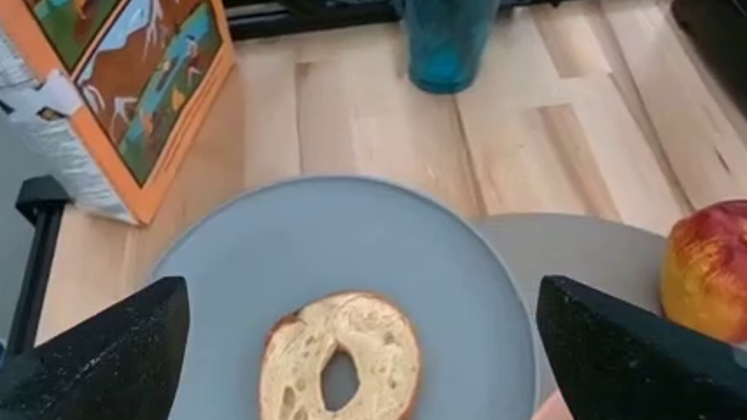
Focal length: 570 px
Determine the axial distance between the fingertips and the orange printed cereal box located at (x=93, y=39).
265mm.
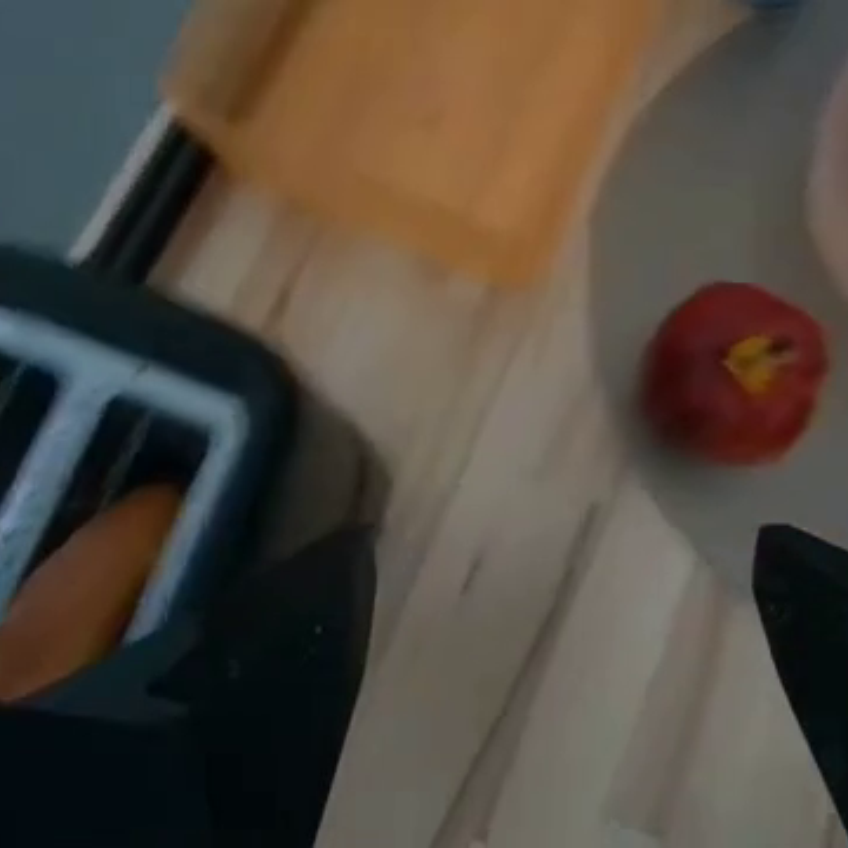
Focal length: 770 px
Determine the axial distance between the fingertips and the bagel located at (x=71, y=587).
68mm.
